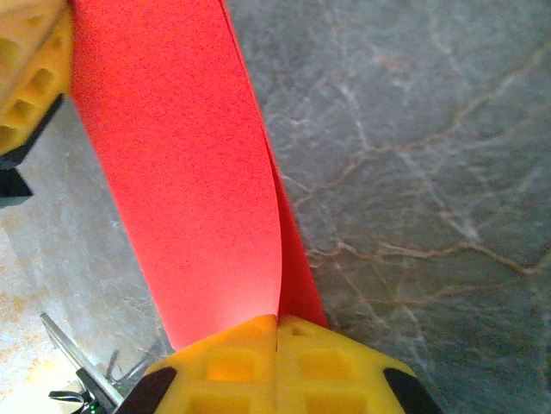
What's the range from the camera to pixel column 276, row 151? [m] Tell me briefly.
Roughly 0.076 m from the viewpoint.

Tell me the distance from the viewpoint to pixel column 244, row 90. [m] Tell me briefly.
Depth: 0.078 m.

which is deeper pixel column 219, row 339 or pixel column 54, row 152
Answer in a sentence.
It would be pixel column 54, row 152.

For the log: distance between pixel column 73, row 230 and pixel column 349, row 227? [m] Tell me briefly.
Estimated: 0.221 m.

